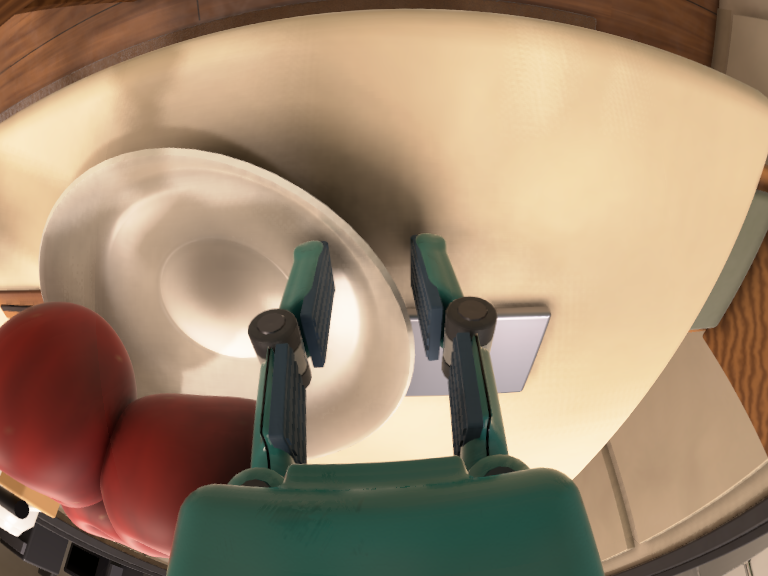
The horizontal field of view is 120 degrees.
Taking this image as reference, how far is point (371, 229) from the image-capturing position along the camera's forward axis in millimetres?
157

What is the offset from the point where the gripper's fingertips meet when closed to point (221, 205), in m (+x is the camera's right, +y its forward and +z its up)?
(-0.061, 0.000, 0.032)

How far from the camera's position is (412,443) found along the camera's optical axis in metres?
0.277

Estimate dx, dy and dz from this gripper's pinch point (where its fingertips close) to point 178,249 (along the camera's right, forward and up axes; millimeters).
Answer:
(-92, 17, 17)

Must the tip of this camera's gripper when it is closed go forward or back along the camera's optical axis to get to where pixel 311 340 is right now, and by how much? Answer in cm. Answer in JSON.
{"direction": "back", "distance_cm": 2.4}

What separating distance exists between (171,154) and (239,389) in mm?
151

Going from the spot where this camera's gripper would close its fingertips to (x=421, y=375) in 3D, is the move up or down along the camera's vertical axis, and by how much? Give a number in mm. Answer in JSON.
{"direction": "down", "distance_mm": 51}

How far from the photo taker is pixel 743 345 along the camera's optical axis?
476 millimetres

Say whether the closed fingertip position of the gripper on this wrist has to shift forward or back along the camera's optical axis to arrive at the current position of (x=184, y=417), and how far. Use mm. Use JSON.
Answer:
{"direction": "back", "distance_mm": 43}

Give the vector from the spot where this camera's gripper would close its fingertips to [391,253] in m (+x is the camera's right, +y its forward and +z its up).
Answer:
(0.008, 0.028, 0.014)

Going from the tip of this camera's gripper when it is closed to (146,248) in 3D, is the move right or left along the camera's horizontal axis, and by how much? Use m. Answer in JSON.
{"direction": "left", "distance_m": 0.107}

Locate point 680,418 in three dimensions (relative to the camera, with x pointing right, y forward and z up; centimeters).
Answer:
(91.4, 82.4, -40.2)

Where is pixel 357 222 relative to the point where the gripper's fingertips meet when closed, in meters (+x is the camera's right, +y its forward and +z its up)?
(-0.007, 0.018, 0.027)

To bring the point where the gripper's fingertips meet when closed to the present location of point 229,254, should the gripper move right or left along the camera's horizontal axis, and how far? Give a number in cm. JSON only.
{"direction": "left", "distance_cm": 6.6}

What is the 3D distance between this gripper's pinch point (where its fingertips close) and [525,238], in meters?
0.074

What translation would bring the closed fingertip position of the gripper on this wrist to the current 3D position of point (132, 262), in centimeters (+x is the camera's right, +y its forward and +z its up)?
(-11.8, 1.4, 1.1)

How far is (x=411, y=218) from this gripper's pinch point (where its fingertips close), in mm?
36

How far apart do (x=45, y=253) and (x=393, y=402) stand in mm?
169

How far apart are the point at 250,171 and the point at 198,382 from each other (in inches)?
6.05

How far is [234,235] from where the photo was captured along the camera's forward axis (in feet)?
0.490
